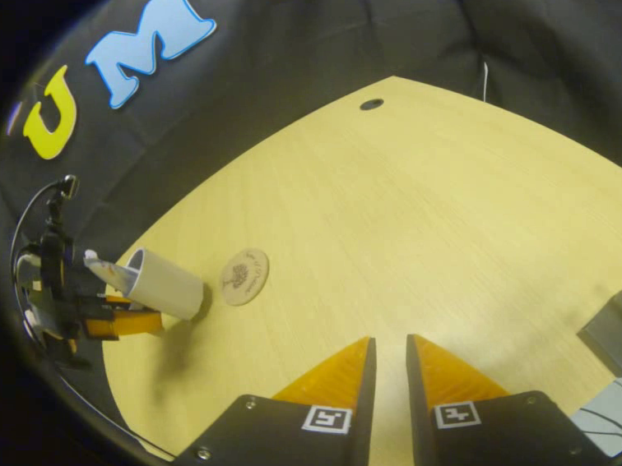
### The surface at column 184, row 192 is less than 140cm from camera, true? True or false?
true

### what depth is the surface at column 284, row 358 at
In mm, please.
The surface at column 284, row 358 has a depth from the camera of 264mm.

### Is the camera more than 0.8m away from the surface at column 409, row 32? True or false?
false

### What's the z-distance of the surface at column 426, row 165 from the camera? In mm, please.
The estimated depth of the surface at column 426, row 165 from the camera is 330mm.

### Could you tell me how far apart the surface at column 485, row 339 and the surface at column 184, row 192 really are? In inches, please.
The surface at column 184, row 192 lies at a distance from the surface at column 485, row 339 of about 32in.

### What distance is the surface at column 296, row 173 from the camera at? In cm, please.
The surface at column 296, row 173 lies at roughly 48cm from the camera.

